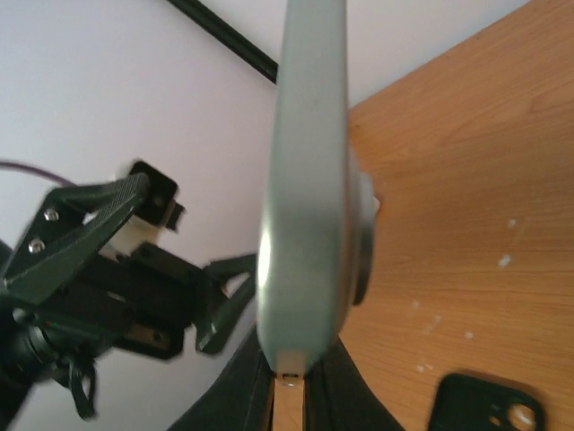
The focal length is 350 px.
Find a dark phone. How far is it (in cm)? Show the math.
Location: (469, 403)
Edge pixels: (435, 402), (538, 402)
Size in the image = 538 - 435 = 103 px
Physical size: about 7.4 cm
Distance = focal length * physical size / size in the image = 350 * 7.4 / 103 = 25.1 cm
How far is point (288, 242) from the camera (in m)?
0.051
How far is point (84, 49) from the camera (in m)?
0.627
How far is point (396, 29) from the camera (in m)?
0.589
